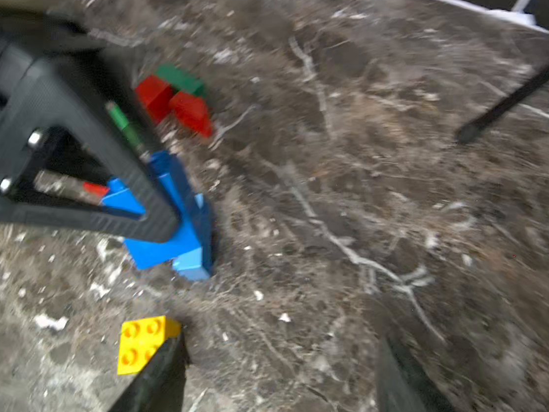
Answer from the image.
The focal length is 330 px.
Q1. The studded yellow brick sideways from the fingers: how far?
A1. left by 9.4 centimetres

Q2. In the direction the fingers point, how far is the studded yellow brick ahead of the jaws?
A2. 10.0 centimetres

